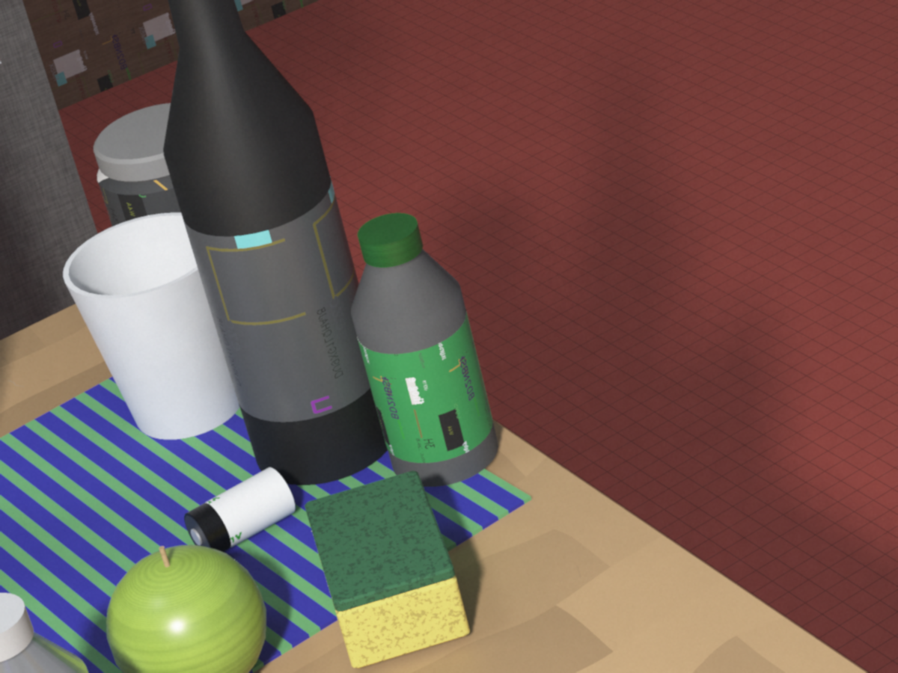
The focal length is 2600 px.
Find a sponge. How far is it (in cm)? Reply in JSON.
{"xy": [387, 569], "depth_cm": 119.2}
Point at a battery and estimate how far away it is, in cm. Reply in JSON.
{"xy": [240, 511], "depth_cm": 129.2}
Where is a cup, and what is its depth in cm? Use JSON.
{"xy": [153, 325], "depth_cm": 135.2}
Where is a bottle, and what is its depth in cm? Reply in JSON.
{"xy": [420, 357], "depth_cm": 127.1}
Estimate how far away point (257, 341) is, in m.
1.293
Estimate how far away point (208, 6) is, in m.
1.222
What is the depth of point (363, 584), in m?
1.186
